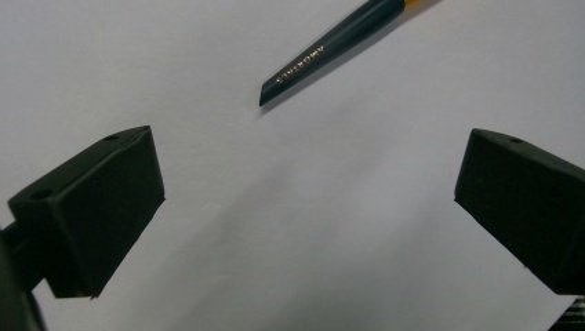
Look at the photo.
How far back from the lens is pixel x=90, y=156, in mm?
68 mm

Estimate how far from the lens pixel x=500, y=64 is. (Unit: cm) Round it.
17 cm

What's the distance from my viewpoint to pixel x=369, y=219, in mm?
153 mm

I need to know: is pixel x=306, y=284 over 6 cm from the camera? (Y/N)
Y

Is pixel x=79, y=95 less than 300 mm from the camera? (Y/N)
Y

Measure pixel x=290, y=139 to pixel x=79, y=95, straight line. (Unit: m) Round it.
0.12 m

